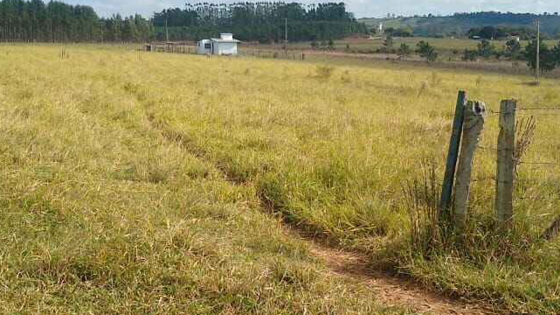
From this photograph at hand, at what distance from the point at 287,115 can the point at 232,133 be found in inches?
113

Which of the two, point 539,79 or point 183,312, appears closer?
point 183,312

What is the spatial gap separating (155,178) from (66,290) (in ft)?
11.8

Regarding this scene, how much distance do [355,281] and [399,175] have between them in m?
3.26

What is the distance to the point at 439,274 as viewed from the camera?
5.26 meters

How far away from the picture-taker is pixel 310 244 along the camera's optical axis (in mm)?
6447

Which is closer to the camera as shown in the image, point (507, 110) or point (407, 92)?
point (507, 110)

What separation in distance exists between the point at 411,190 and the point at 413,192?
0.55m

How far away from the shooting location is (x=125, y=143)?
1006cm

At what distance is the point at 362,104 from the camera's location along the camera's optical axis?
17811mm

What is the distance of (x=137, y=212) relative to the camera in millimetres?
6198

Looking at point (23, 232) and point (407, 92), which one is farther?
point (407, 92)

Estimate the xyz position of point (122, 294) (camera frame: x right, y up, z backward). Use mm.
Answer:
(-1166, -1017, -4546)

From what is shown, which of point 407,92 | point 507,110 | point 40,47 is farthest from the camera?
point 40,47

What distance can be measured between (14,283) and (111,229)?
113 cm

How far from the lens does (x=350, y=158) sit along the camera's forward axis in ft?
28.8

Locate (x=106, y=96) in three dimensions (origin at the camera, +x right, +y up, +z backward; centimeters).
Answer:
(-456, 160, -1604)

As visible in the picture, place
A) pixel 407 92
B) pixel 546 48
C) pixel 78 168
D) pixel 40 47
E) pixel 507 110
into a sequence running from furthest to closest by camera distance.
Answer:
pixel 546 48 → pixel 40 47 → pixel 407 92 → pixel 78 168 → pixel 507 110

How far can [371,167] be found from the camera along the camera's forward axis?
844 centimetres

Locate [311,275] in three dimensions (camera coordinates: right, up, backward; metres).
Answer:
(0.27, -0.98, -5.03)

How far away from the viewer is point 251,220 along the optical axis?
22.2 feet

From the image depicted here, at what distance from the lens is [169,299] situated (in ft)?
14.8

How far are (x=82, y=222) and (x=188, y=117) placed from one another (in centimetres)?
793
